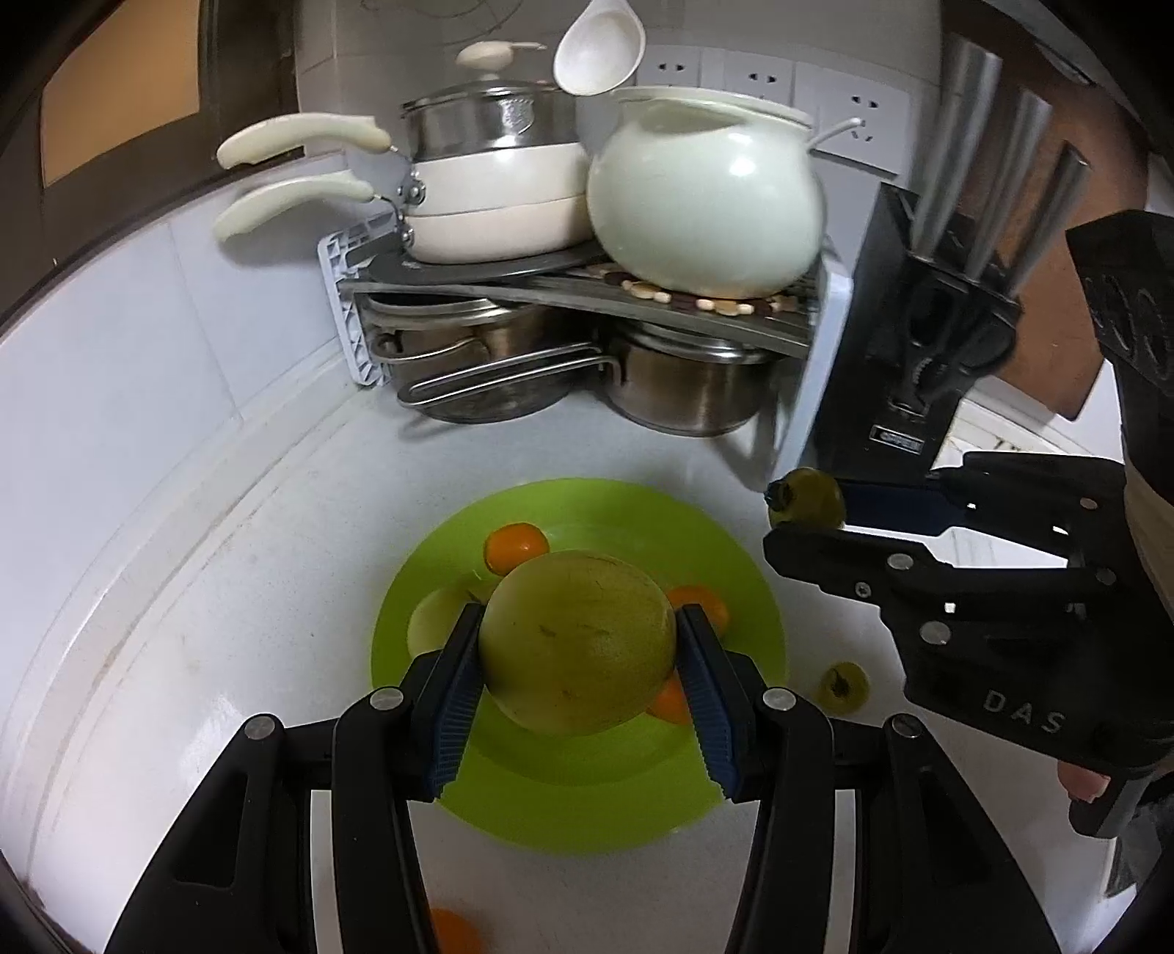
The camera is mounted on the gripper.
Input: To crop the big yellow fruit located at 577,630 out of this picture while leaving the black OPPEIN knife block located at 923,329 in, which edge, left or right, should the crop come from?
Output: left
Input: In a horizontally flipped copy of this photo, which side of the orange located at 511,544 would the black OPPEIN knife block located at 923,329 be on: right or left?
Output: left
Input: If they were exactly equal in size, which would fill more of the frame: the black OPPEIN knife block located at 923,329 or the big yellow fruit located at 577,630?
Output: the big yellow fruit
Input: Suppose the black OPPEIN knife block located at 923,329 were placed in the big yellow fruit located at 577,630's spot. Would it appear larger in the camera image than it does now?
Output: yes
